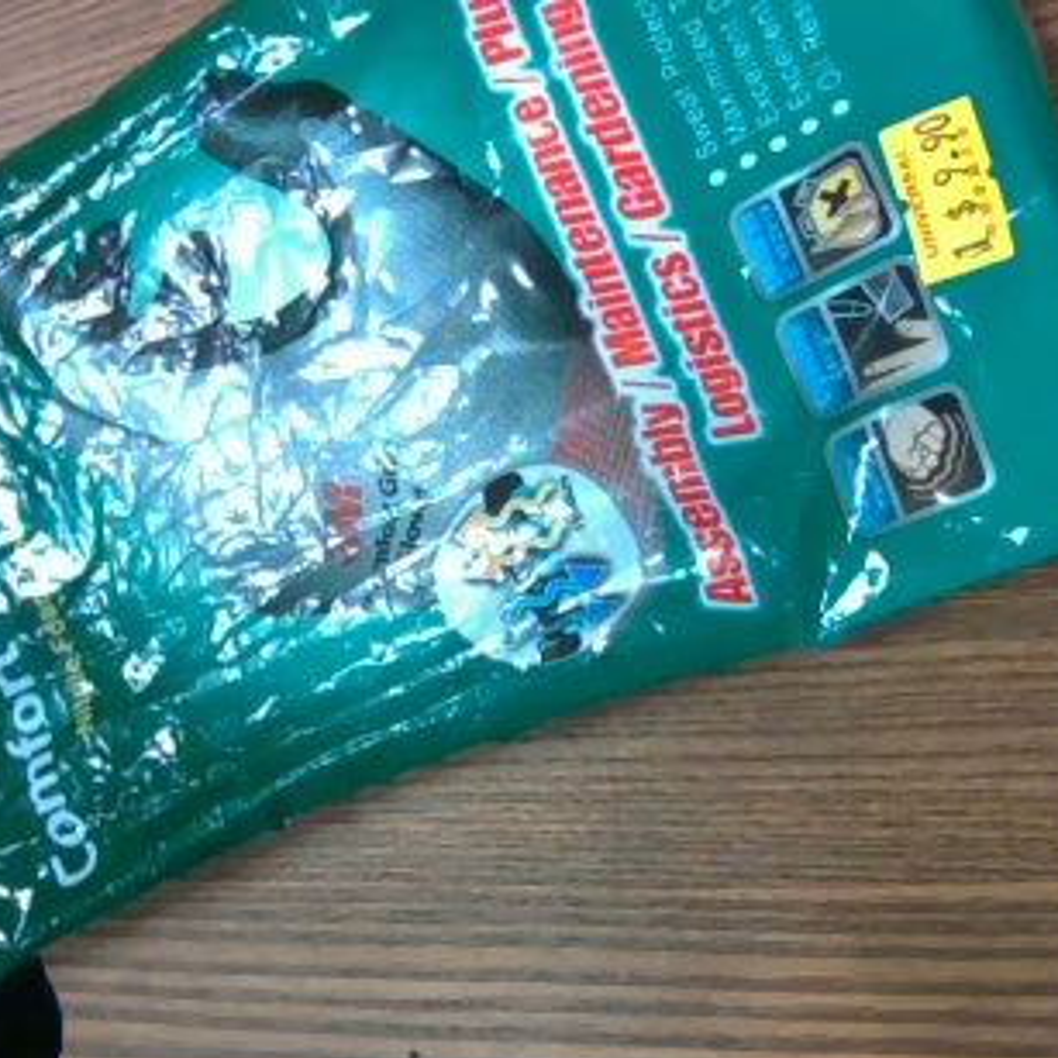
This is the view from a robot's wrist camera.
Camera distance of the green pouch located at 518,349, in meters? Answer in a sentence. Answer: The green pouch located at 518,349 is at a depth of 0.164 m.
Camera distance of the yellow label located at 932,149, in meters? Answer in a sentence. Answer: The yellow label located at 932,149 is at a depth of 0.142 m.
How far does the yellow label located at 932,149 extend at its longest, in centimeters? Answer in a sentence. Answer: Along its longest axis, the yellow label located at 932,149 measures 2.1 cm.
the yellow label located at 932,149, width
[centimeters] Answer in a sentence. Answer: The yellow label located at 932,149 is approximately 1.1 cm in width.
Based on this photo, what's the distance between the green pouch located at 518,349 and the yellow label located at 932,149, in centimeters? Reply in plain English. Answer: Straight-line distance, the green pouch located at 518,349 to the yellow label located at 932,149: 6.2 cm.
